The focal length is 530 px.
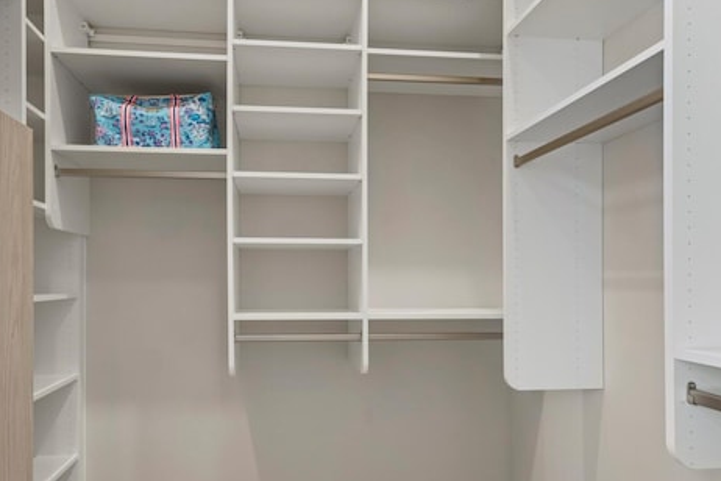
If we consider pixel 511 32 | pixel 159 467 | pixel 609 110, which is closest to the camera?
pixel 609 110

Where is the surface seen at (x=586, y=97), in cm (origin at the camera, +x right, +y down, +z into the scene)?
(58, -37, 147)

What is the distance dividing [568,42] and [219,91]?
1.41 m

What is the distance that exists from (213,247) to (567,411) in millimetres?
1617

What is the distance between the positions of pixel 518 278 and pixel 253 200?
1182 mm

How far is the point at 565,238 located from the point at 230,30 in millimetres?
1430

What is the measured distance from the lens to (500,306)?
256 cm

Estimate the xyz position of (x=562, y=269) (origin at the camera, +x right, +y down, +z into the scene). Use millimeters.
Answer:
(706, 104, 1954)

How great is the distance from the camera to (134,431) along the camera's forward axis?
7.47 feet

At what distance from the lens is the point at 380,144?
8.18 feet

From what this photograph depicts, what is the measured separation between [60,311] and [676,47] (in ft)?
7.35

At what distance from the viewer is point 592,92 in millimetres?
1429

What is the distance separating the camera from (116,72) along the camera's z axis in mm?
2093

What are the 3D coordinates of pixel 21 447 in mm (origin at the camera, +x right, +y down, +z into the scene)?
(-951, 580, 1396)

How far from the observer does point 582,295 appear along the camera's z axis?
6.42 ft

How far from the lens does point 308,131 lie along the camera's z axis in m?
2.28

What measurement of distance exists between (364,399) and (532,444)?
752 mm

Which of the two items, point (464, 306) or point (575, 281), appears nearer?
point (575, 281)

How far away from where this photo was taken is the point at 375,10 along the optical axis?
217cm

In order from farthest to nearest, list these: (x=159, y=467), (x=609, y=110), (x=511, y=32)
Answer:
(x=159, y=467), (x=511, y=32), (x=609, y=110)

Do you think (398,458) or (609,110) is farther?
(398,458)

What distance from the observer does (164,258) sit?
2.33m
